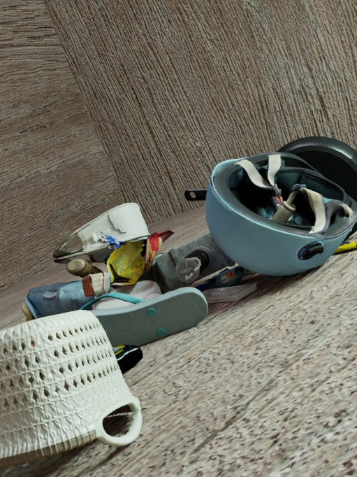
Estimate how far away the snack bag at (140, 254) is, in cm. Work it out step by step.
Edges: (111, 284), (172, 232)
True size ≈ 15.2 cm
Size in the image = √((172 - 111)² + (284 - 232)²) = 80 px
Focal length ≈ 640 px
Distance from the camera = focal length · true size / size in the image = 640 · 15.2 / 80 = 121.6 cm
